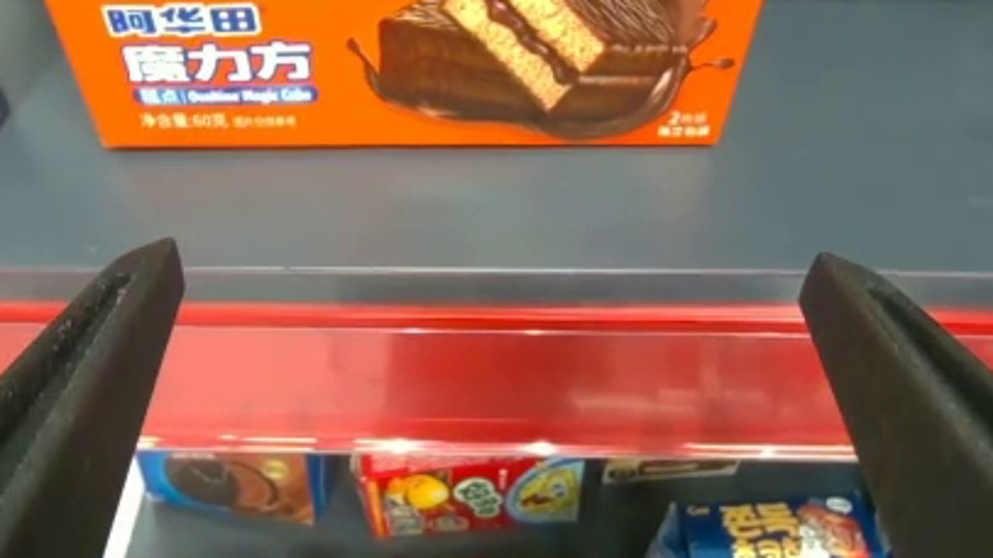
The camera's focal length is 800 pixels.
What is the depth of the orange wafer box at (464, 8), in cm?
20.6
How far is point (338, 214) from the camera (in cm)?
21.1
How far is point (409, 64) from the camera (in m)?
0.21
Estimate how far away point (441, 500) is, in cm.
56.9
